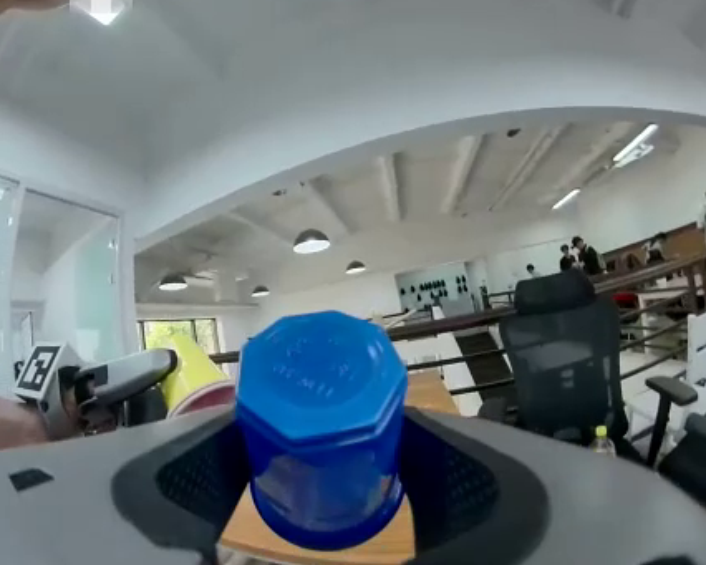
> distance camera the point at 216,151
1.80 metres
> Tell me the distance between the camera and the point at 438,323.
1.34 metres
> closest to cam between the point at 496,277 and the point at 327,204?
the point at 327,204
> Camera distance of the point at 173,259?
4.75 metres
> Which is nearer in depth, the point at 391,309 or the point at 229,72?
the point at 229,72
